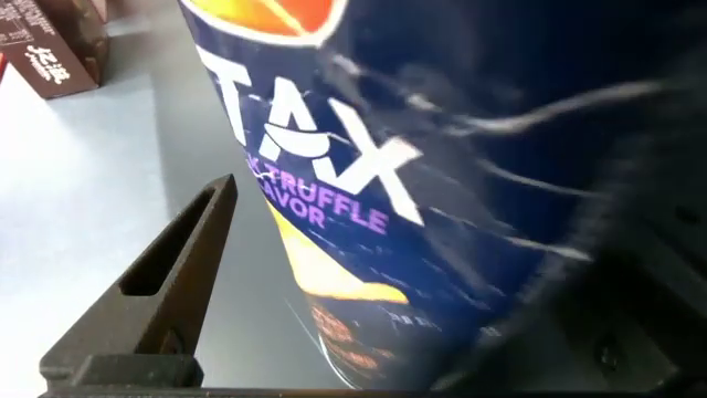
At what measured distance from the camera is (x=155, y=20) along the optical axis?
344mm

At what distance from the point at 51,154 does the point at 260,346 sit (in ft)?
0.680

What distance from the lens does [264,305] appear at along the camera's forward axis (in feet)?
0.592

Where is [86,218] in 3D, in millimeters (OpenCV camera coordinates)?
(-159, 12, 214)

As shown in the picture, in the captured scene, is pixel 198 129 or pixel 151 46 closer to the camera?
pixel 198 129

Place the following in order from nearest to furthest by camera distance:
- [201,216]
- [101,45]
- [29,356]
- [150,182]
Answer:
[201,216], [29,356], [150,182], [101,45]

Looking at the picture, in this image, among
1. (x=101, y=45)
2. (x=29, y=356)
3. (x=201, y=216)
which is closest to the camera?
(x=201, y=216)

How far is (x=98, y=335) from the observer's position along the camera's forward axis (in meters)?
0.066

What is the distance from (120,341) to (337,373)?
0.112 metres

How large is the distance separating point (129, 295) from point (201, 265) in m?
0.020

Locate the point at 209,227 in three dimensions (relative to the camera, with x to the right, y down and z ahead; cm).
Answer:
(-3.8, 0.8, 9.7)

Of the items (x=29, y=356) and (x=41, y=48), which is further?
(x=41, y=48)

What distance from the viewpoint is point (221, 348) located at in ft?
0.558

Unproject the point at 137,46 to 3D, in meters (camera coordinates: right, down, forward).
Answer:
(-0.191, -0.135, 0.318)

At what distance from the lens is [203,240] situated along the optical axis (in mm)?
93

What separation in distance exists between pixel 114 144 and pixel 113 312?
0.729 ft

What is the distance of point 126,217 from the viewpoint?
21.3 cm

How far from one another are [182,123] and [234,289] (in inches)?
5.37

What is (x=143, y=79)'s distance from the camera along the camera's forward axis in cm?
28.9

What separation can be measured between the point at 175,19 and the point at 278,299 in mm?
305

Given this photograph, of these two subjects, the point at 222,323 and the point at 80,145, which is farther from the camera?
the point at 80,145

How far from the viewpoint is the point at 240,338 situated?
0.172 meters

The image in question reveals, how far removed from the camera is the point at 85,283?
0.622ft
